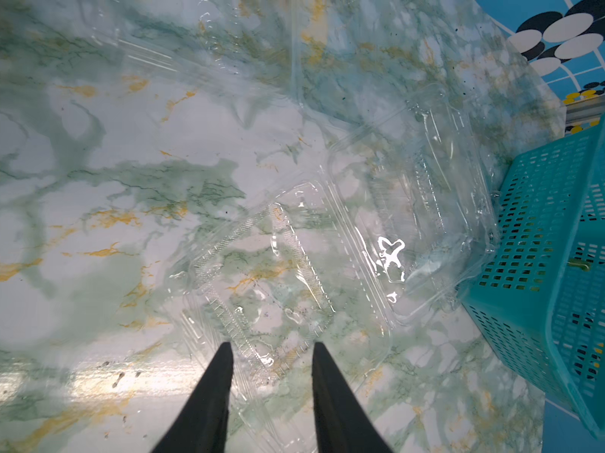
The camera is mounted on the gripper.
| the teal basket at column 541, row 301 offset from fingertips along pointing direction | 13.9 centimeters |
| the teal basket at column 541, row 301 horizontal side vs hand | right |
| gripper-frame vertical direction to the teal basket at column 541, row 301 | down |
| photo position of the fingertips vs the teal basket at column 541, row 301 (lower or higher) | lower |
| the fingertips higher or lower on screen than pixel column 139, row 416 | higher |
